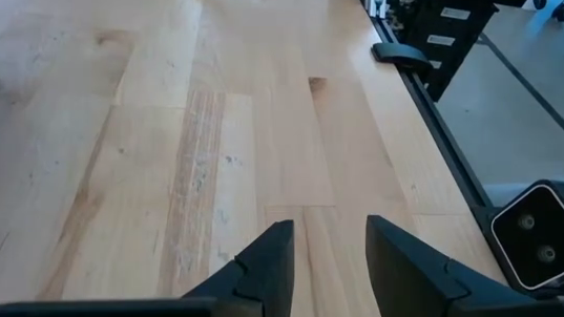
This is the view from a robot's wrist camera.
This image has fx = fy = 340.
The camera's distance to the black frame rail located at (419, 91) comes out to 299 millimetres.
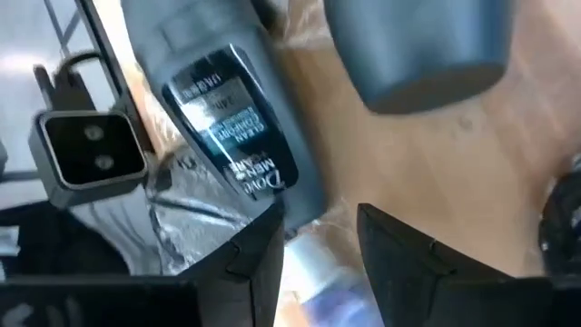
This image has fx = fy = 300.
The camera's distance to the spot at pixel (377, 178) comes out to 99 millimetres.
